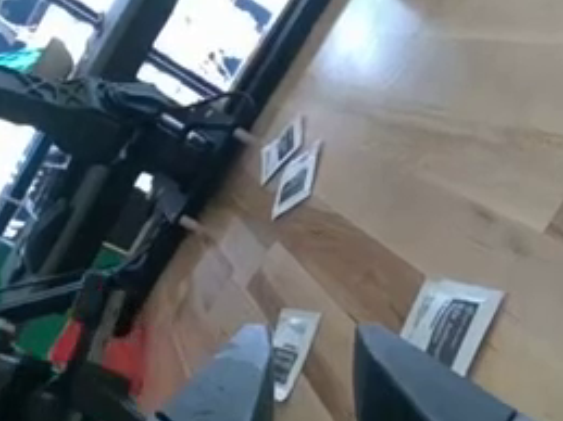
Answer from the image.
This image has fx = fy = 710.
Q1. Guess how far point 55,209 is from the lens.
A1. 41.2 inches.

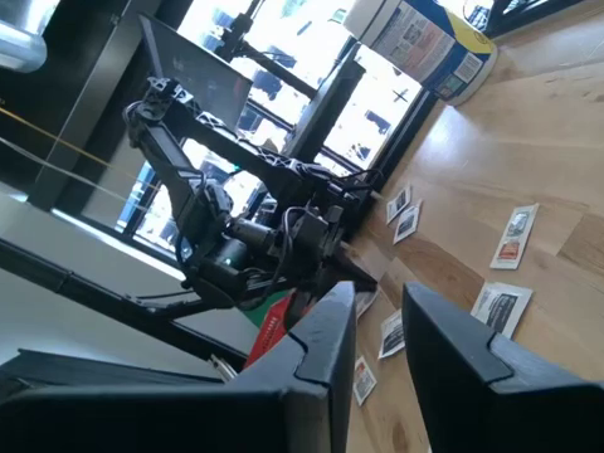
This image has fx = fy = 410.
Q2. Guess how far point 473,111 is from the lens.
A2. 21.1 inches.

